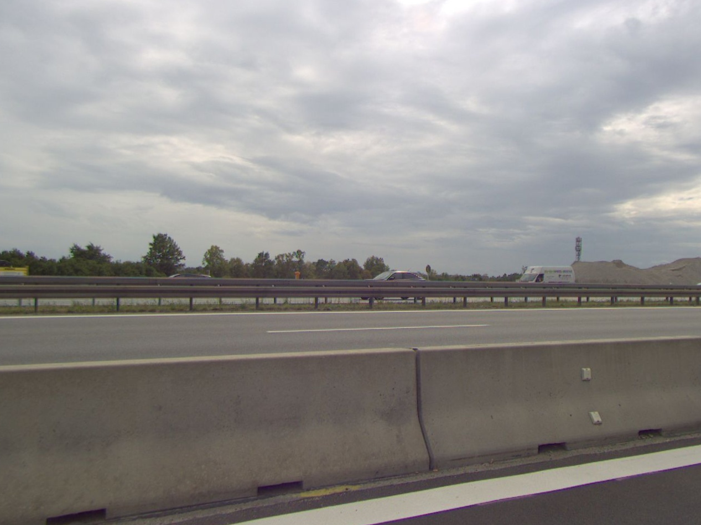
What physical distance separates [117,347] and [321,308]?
826 centimetres

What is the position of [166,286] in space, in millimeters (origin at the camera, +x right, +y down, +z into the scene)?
(-5207, 654, 15303)

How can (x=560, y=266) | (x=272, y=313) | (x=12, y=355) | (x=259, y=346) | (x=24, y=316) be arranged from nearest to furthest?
(x=12, y=355), (x=259, y=346), (x=24, y=316), (x=272, y=313), (x=560, y=266)

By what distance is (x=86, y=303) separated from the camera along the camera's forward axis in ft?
49.7

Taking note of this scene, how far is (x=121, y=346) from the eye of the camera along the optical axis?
29.0 ft

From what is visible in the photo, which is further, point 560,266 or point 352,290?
point 560,266

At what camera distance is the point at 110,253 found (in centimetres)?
6996

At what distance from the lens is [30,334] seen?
9915mm

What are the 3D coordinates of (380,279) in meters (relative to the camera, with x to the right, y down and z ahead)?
(1.03, 0.57, 18.75)

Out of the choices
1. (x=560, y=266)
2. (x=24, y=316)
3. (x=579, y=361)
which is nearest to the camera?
(x=579, y=361)

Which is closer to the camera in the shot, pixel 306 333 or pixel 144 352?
pixel 144 352

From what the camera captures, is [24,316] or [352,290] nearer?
[24,316]

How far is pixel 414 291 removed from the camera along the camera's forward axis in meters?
19.1

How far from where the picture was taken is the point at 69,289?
14.2 metres

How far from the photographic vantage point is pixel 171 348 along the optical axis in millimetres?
8880

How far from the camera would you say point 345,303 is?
19023mm

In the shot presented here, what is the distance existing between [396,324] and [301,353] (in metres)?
4.46

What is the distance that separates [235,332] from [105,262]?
60659 millimetres

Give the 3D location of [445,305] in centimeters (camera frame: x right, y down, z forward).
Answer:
(330, 144, 1911)

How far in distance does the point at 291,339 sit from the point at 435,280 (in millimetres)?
10485

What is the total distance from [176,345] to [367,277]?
10.1 meters

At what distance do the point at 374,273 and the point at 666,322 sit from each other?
987 centimetres

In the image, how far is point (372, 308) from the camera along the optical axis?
17147 mm
